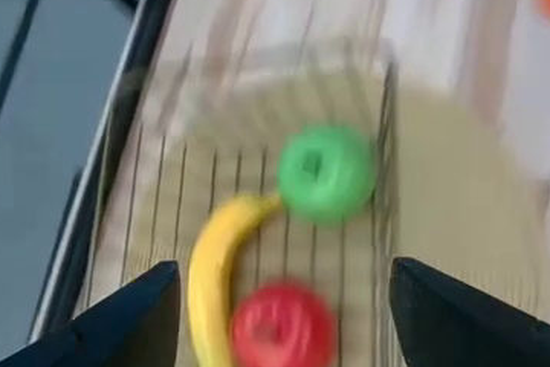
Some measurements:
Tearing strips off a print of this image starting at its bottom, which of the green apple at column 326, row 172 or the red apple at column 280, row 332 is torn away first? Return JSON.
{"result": "the red apple"}
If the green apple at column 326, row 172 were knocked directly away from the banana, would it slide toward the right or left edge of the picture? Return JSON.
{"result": "right"}
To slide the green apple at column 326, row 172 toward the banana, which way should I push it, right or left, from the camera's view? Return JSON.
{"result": "left"}
